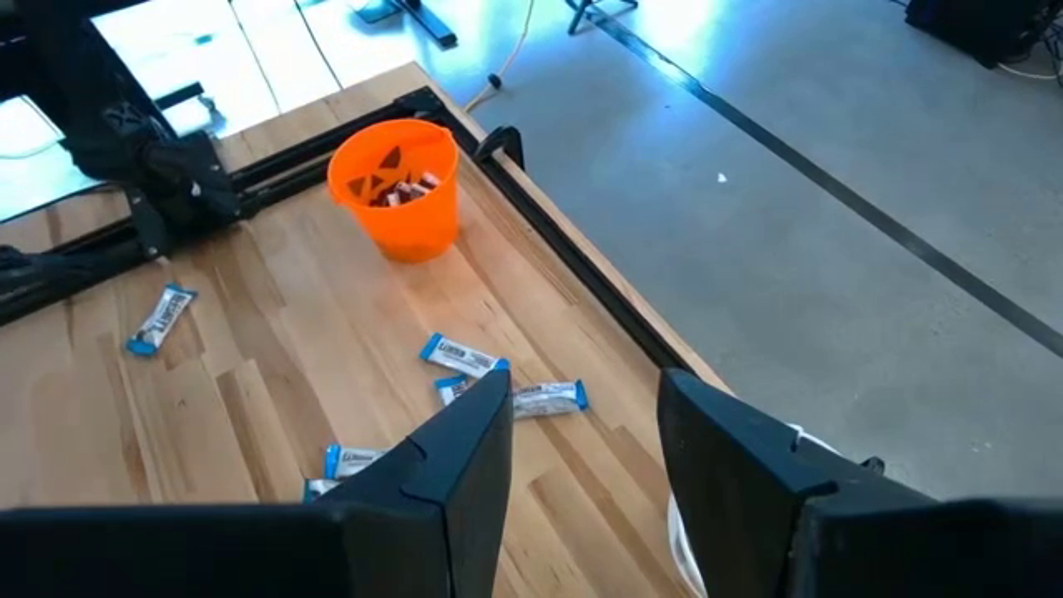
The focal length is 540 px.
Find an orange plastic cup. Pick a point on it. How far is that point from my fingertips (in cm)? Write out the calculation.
Where the fingertips would meet: at (594, 390), depth ≈ 10.9 cm
Orange plastic cup: at (404, 148), depth ≈ 67.4 cm
Forward = object depth − fingertip depth = 67.4 − 10.9 = 56.5 cm
Right of the fingertips ≈ -18.4 cm
Down from the fingertips ≈ -20.7 cm
Distance = √(forward² + right² + down²) = √(56.5² + (-18.4)² + (-20.7)²) = 62.9 cm
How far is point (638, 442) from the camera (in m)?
0.54
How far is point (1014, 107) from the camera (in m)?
2.08
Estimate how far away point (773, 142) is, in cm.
202.9
